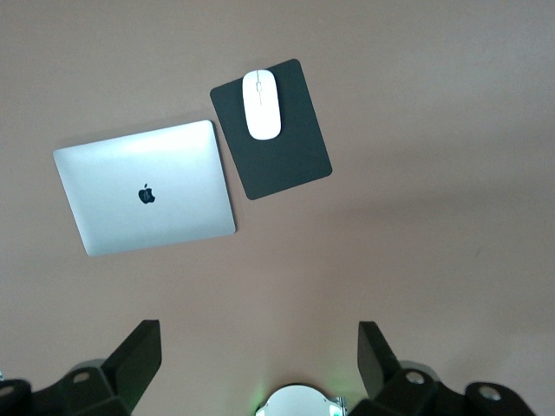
distance camera to the spot at pixel [301, 35] ... 0.56 m.
depth to the spot at pixel [116, 346] ... 0.72 m.
Euclidean the spot at pixel [261, 292]–the spot at pixel [155, 256] ... 0.22 m.
viewer distance to the spot at pixel [196, 126] ... 0.59 m.
